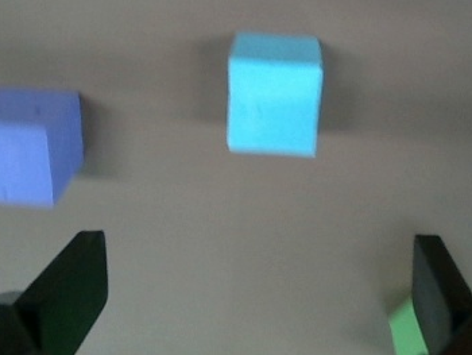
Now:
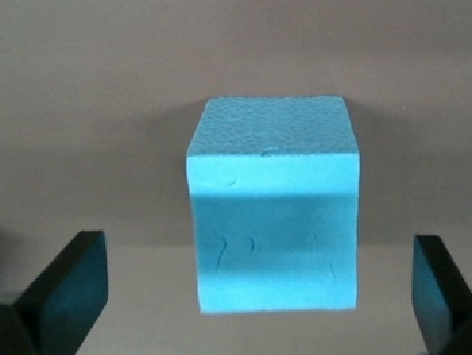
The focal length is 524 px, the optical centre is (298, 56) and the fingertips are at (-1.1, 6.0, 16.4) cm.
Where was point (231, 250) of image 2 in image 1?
[247, 113]
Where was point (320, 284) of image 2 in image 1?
[294, 139]
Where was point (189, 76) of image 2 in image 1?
[227, 16]
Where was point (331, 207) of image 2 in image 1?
[303, 96]
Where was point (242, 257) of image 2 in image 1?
[253, 117]
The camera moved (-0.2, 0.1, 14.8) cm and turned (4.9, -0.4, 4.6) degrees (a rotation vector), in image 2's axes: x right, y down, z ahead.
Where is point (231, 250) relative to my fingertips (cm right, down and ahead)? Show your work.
Same point in image 1: (247, 113)
Lens distortion: small
Corrected for the turn = (247, 113) rotated by (-4.9, 0.4, -4.6) degrees = (257, 163)
Shift in y = 163 - 250 = -87 px
Pixels from centre = 163 - 56 = 107 px
Depth = (focal length * move down - pixels from centre * move ahead) / shift = (524 * 0.1 - 107 * 14.8) / (-87) = (52.4 - 1583.6) / (-87) = -1531.2 / (-87) = 17.6 cm
Right of the camera = (x - centre x) * depth / focal length = (231 - 298) * 17.6 / 524 = -2.3 cm
Down from the camera = (y - centre y) * depth / focal length = (250 - 56) * 17.6 / 524 = 6.5 cm
From the fingertips = (right, down, depth) - fingertips = (-2.3, 6.5, 17.6) - (-1.1, 6.0, 16.4) = (-1.2, 0.5, 1.2) cm
Between the fingers? maybe
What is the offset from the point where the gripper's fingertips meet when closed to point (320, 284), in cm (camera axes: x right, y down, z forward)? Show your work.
Same point in image 1: (294, 139)
Lens distortion: small
Corrected for the turn = (294, 139) rotated by (-4.9, 0.4, -4.6) degrees = (306, 186)
Shift in y = 186 - 284 = -98 px
Pixels from centre = 186 - 56 = 130 px
Depth = (focal length * move down - pixels from centre * move ahead) / shift = (524 * 0.1 - 130 * 14.8) / (-98) = (52.4 - 1924) / (-98) = -1871.6 / (-98) = 19.1 cm
Right of the camera = (x - centre x) * depth / focal length = (320 - 298) * 19.1 / 524 = 0.8 cm
Down from the camera = (y - centre y) * depth / focal length = (284 - 56) * 19.1 / 524 = 8.3 cm
From the fingertips = (right, down, depth) - fingertips = (0.8, 8.3, 19.1) - (-1.1, 6.0, 16.4) = (1.9, 2.3, 2.7) cm
Between the fingers? no
